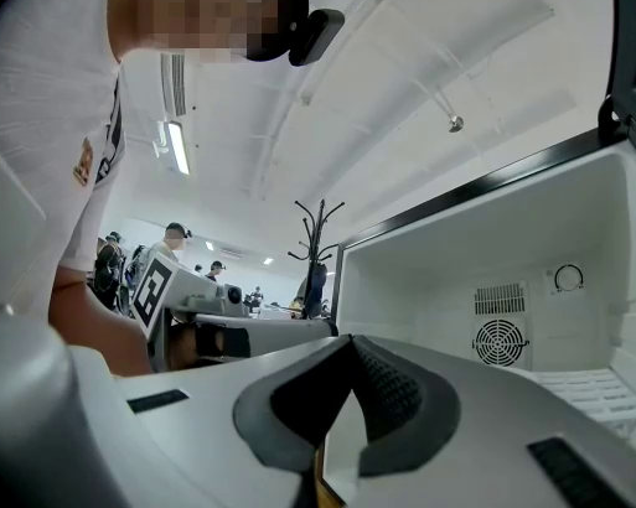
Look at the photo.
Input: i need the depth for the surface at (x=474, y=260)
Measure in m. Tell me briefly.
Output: Estimated at 0.25 metres.
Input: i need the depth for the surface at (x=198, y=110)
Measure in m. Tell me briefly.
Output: Estimated at 2.97 metres.
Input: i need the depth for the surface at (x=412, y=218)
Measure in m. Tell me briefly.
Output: Estimated at 0.23 metres.
